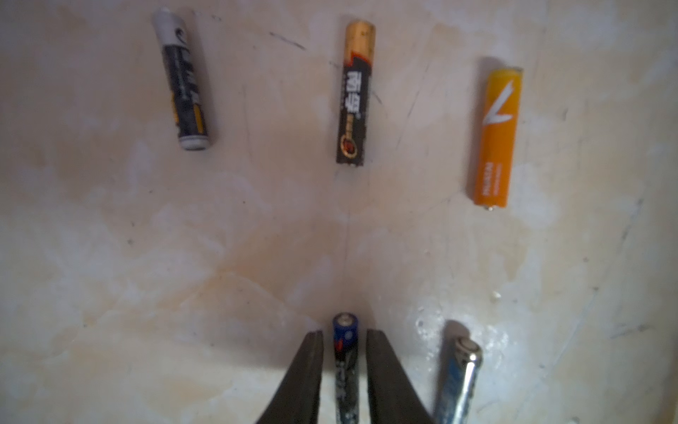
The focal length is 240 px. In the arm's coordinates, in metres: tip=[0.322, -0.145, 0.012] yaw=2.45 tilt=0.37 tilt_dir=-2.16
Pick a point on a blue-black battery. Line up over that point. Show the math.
Blue-black battery: at (344, 323)
Where the gripper would land: (342, 344)
Offset right in the picture ≈ 0.001 m
Offset up in the picture ≈ 0.008 m
Picture right, in the arm's axes = (cos(yaw), sin(yaw)) = (cos(2.45), sin(2.45)) = (-0.770, 0.638)
Picture up, in the arm's axes = (-sin(yaw), cos(yaw)) = (-0.638, -0.770)
Move = offset right · picture right + offset up · picture up = 0.001 · (-0.770, 0.638) + 0.008 · (-0.638, -0.770) = (-0.006, -0.006) m
Goal = tip + move = (0.322, -0.145) + (-0.006, -0.006) = (0.316, -0.151) m
Distance to move = √((-0.006)² + (-0.006)²) = 0.008 m
Lined up before moving (within 0.02 m)? 0.008 < 0.02, so yes
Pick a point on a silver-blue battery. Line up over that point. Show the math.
Silver-blue battery: at (453, 408)
Where the gripper would land: (342, 344)
Offset right in the picture ≈ 0.043 m
Offset up in the picture ≈ -0.024 m
Picture right, in the arm's axes = (cos(yaw), sin(yaw)) = (cos(2.45), sin(2.45)) = (-0.770, 0.638)
Picture up, in the arm's axes = (-sin(yaw), cos(yaw)) = (-0.638, -0.770)
Move = offset right · picture right + offset up · picture up = 0.043 · (-0.770, 0.638) + (-0.024) · (-0.638, -0.770) = (-0.018, 0.046) m
Goal = tip + move = (0.322, -0.145) + (-0.018, 0.046) = (0.304, -0.099) m
Distance to move = √((-0.018)² + 0.046²) = 0.049 m
Lined up before moving (within 0.02 m)? 0.049 ≥ 0.02, so no
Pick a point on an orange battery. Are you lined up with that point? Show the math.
Orange battery: at (505, 81)
Where the gripper would land: (342, 344)
Offset right in the picture ≈ 0.053 m
Offset up in the picture ≈ 0.089 m
Picture right, in the arm's axes = (cos(yaw), sin(yaw)) = (cos(2.45), sin(2.45)) = (-0.770, 0.638)
Picture up, in the arm's axes = (-sin(yaw), cos(yaw)) = (-0.638, -0.770)
Move = offset right · picture right + offset up · picture up = 0.053 · (-0.770, 0.638) + 0.089 · (-0.638, -0.770) = (-0.098, -0.035) m
Goal = tip + move = (0.322, -0.145) + (-0.098, -0.035) = (0.224, -0.180) m
Distance to move = √((-0.098)² + (-0.035)²) = 0.104 m
Lined up (within 0.02 m)? 0.104 ≥ 0.02, so no
